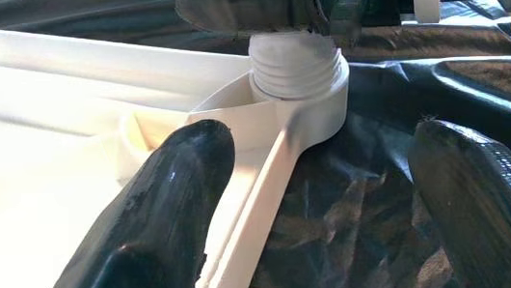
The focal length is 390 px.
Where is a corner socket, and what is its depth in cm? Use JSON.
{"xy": [299, 96], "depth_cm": 18.2}
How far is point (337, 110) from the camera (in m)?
0.196
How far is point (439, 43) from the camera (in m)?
0.253
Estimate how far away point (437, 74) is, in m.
0.228
